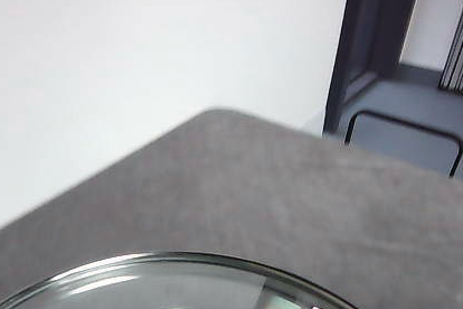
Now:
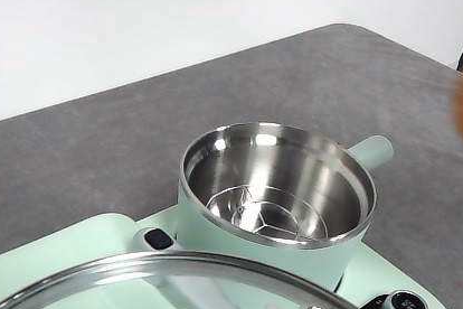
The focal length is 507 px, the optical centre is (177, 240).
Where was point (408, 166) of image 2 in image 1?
[320, 268]
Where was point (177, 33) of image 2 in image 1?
[42, 163]
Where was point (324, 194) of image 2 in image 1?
out of view
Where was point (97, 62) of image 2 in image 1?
out of view
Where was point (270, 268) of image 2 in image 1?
moved
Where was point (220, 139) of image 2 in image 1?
out of view
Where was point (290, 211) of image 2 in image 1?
out of view
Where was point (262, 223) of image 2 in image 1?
out of view
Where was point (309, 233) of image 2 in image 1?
out of view
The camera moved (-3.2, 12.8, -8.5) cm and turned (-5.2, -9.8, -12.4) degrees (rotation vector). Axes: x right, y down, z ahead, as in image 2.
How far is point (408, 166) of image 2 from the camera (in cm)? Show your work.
Match in image 1: (320, 268)
Lens distortion: small
Corrected for the turn = (320, 268) rotated by (5.2, 9.8, 12.4) degrees = (413, 264)
Shift in y = 264 - 166 = 98 px
Pixels from centre = 264 - 240 = 24 px
Depth = (focal length × move down - pixels from centre × move ahead) / shift = (507 × 12.8 - 24 × (-8.5)) / 98 = (6489.6 - (-204)) / 98 = 6693.6 / 98 = 68.3 cm
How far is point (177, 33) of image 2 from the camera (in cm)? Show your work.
Match in image 1: (42, 163)
Lens distortion: small
Corrected for the turn = (42, 163) rotated by (5.2, 9.8, 12.4) degrees = (154, 100)
Shift in y = 100 - 33 = 67 px
Pixels from centre = 100 - 240 = -140 px
Depth = (focal length × move down - pixels from centre × move ahead) / shift = (507 × 12.8 - (-140) × (-8.5)) / 67 = (6489.6 - 1190) / 67 = 5299.6 / 67 = 79.1 cm
